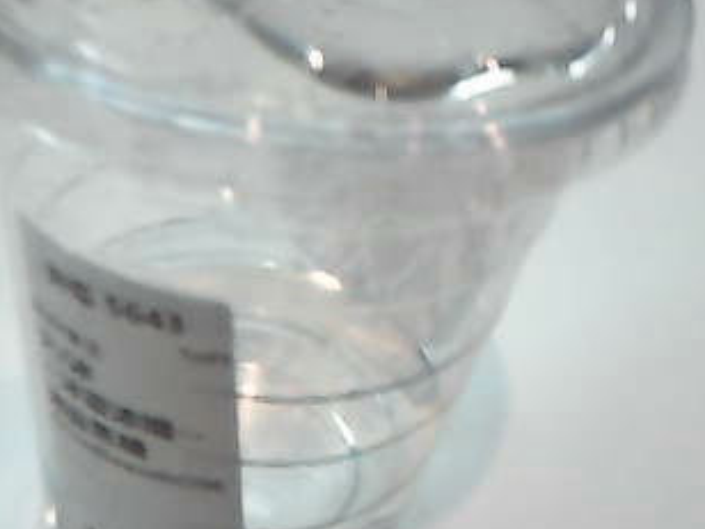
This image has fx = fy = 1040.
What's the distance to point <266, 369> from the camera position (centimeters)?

12.7 centimetres

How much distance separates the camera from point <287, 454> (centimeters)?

14.3 centimetres

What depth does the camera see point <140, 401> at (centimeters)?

13.1 centimetres

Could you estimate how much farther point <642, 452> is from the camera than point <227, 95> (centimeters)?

13.5 centimetres

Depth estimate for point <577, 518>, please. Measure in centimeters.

21.9 centimetres

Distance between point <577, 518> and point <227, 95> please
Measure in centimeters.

14.7 centimetres

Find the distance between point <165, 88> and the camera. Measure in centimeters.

9.9 centimetres

